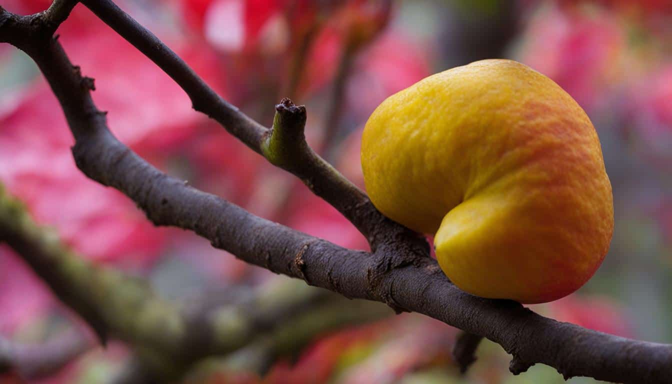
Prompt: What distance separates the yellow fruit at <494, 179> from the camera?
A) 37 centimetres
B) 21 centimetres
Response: B

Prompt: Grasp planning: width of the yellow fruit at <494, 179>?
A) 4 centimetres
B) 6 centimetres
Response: B

